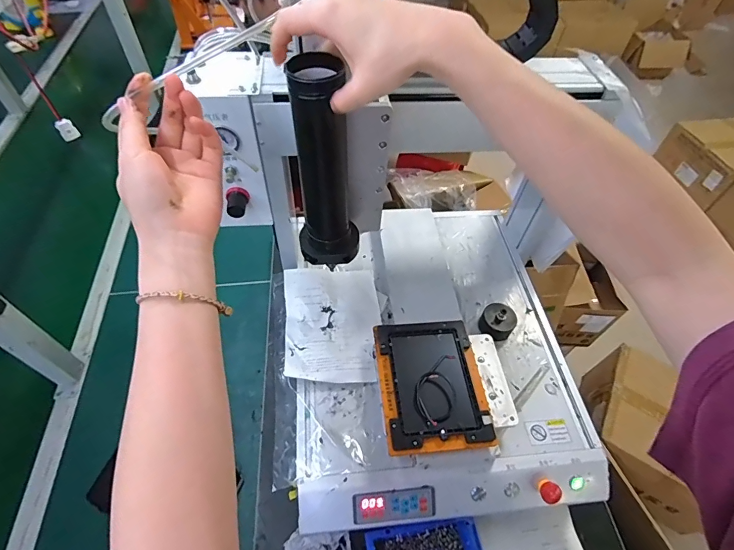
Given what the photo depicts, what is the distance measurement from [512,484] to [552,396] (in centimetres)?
15.9

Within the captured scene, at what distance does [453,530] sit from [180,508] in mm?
583

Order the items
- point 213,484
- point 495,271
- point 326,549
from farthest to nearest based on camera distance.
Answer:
point 495,271, point 326,549, point 213,484

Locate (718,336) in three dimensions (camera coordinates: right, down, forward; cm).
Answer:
(20.6, 3.6, 23.0)

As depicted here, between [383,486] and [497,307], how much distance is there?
13.75 inches

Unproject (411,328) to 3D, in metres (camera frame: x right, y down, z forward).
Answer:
(0.074, 0.089, 0.653)

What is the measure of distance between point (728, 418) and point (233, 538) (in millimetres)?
294

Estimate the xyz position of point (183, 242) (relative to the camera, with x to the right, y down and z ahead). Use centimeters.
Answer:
(-13.0, -2.3, 27.9)

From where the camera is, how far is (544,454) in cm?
59.4

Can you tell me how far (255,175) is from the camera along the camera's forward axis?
0.61 metres

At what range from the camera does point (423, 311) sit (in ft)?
2.33

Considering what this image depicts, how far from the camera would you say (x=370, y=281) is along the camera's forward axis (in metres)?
0.76

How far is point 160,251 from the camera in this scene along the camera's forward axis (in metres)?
0.27

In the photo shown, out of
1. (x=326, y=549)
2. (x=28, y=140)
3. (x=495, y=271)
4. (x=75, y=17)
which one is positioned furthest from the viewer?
(x=75, y=17)

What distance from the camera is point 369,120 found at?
0.45 meters

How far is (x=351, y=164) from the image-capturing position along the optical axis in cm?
49.4

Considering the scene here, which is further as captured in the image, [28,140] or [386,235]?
[28,140]

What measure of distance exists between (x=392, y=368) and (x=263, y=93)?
0.43m

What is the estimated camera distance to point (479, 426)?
554mm

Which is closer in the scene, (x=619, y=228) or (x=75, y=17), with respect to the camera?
(x=619, y=228)

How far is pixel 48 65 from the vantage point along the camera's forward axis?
168.2cm

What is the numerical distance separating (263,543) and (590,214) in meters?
0.69

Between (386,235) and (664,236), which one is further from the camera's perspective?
(386,235)
